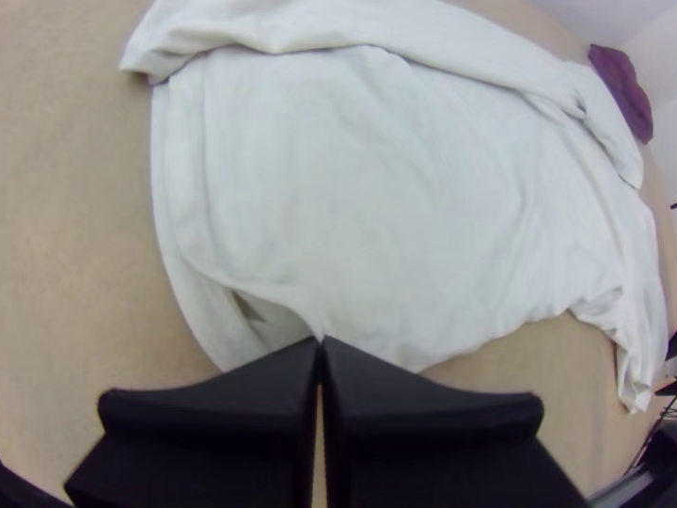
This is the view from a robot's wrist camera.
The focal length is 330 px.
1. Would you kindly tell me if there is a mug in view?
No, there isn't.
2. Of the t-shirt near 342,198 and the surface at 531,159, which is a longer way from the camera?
The surface at 531,159 is deeper.
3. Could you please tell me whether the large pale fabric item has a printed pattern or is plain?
The large pale fabric looks plain, with no printed pattern.
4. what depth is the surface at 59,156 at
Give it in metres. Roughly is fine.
Roughly 0.12 meters from the viewpoint.
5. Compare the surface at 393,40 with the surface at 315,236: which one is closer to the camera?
The surface at 315,236 is nearer the lens.
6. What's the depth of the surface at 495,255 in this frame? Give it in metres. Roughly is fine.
It's about 0.19 meters away.
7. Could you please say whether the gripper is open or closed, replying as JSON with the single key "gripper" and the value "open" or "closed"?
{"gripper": "closed"}
